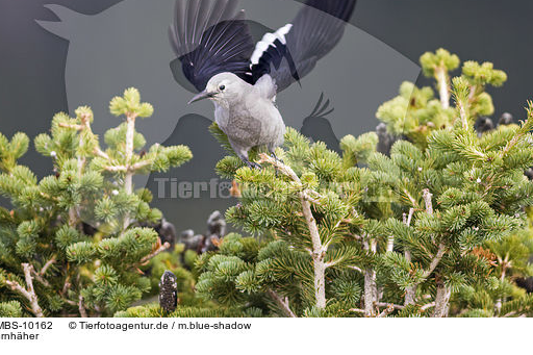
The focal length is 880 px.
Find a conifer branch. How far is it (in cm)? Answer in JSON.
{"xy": [311, 228], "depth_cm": 100.4}
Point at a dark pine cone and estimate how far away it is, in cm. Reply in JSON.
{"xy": [168, 292], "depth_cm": 109.0}
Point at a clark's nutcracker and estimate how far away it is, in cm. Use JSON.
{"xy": [260, 61], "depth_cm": 114.4}
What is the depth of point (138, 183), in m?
1.314
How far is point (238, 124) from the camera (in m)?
1.112
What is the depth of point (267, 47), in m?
1.148
